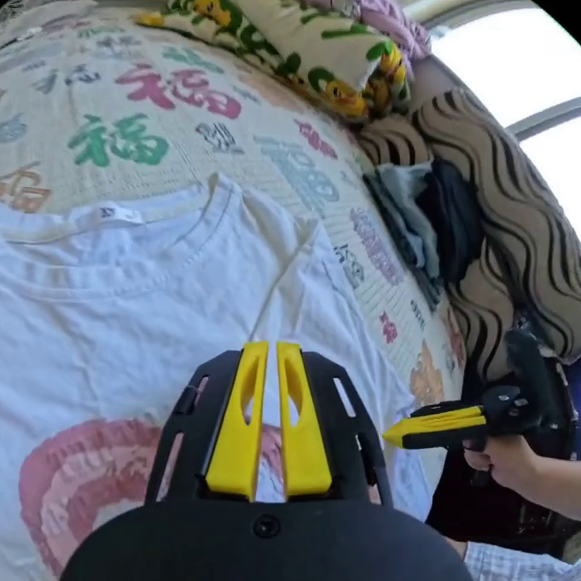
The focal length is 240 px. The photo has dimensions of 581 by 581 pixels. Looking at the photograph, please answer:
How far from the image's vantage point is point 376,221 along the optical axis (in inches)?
22.83

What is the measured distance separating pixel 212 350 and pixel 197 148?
270mm

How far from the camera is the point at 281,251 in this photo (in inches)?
11.82

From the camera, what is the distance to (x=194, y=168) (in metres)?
0.269

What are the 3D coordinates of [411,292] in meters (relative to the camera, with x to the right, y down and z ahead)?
(0.298, -0.005, 0.554)

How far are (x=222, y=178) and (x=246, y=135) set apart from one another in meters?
0.152

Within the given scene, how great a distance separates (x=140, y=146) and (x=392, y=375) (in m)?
0.473

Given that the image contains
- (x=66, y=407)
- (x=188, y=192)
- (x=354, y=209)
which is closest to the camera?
(x=66, y=407)

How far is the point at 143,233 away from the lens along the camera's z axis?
0.198m

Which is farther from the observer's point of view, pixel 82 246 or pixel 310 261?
pixel 310 261

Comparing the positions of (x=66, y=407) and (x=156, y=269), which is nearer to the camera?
(x=66, y=407)

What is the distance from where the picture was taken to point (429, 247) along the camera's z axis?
58.1 cm

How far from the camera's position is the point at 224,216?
10.49 inches

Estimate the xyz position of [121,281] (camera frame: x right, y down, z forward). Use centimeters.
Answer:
(-13.9, -1.3, 17.0)

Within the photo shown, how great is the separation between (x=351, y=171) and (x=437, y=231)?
0.280 m

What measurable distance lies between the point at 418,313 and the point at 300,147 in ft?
1.514

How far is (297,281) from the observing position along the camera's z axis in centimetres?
29.6

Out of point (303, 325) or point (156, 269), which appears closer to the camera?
point (156, 269)

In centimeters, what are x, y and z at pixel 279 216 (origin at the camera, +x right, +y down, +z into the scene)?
(-1.4, -10.3, 32.8)

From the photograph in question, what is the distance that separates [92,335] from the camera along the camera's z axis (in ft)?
0.459

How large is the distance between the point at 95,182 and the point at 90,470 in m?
0.260

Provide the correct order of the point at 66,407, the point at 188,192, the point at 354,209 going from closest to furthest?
1. the point at 66,407
2. the point at 188,192
3. the point at 354,209

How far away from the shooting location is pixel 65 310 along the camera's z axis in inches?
5.21
